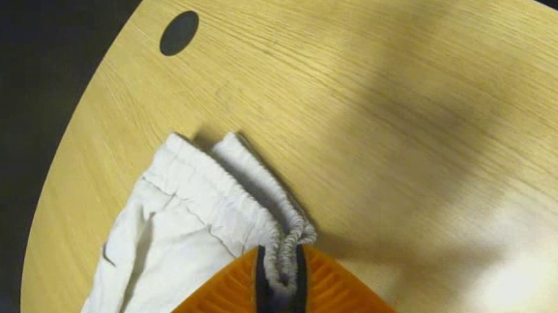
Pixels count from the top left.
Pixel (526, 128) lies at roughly 0.118 metres from the camera.
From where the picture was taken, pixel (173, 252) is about 0.199 metres away.
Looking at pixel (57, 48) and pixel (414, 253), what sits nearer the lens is pixel (414, 253).
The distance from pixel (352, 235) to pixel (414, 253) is 0.035 metres.
